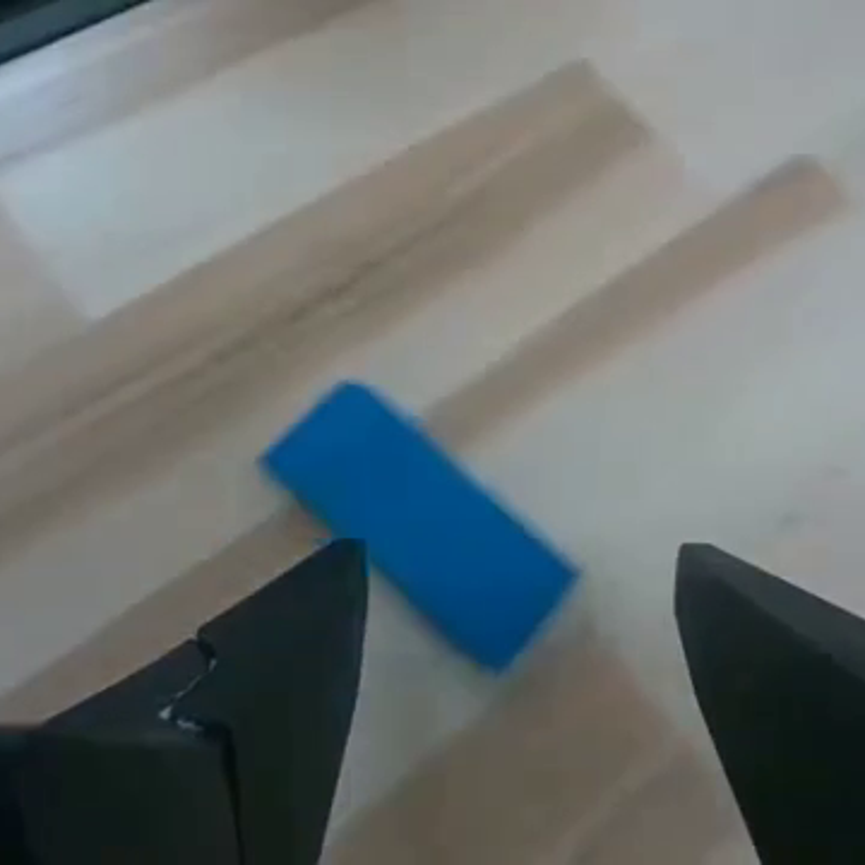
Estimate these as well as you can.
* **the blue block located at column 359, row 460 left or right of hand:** Left.
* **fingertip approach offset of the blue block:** 2 cm.
